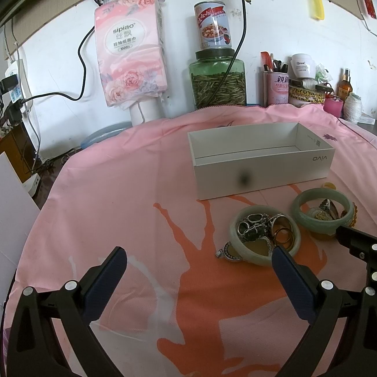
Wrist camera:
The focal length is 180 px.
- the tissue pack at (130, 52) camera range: 25.4 centimeters.
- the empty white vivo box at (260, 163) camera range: 17.6 centimeters.
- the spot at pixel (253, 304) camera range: 10.7 centimeters.
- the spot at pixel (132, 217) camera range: 20.1 centimeters.
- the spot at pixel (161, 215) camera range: 19.6 centimeters.
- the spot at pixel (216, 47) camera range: 26.8 centimeters.
